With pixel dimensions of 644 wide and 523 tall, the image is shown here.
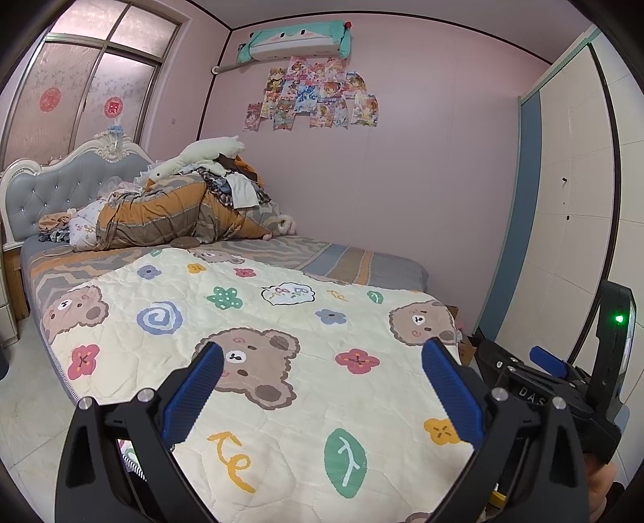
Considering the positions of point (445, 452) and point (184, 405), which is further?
point (445, 452)

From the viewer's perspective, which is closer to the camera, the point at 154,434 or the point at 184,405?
the point at 154,434

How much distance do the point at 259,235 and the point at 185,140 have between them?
1528 millimetres

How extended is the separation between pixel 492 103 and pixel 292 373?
7.319 ft

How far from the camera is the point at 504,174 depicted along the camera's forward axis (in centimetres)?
138.5

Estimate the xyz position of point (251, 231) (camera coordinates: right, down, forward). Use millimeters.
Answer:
(-455, -274, 1529)

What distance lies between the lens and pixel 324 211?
1.92 m

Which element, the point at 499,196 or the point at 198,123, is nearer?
the point at 499,196

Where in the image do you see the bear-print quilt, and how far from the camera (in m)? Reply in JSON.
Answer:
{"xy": [281, 402], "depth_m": 0.317}

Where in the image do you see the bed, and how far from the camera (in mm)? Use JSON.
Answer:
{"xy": [250, 322], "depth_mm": 538}

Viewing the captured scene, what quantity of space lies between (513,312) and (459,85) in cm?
174.4

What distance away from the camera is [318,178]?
6.116ft

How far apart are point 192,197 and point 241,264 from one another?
2.061ft

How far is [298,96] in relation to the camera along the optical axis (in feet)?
5.66

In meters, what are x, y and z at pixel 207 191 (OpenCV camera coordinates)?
(-0.667, -0.478, 1.267)

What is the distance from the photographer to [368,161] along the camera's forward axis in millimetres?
1715

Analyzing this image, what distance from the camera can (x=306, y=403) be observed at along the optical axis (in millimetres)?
327

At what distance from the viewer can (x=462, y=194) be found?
1.55 metres

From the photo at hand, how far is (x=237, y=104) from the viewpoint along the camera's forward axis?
1.90 m
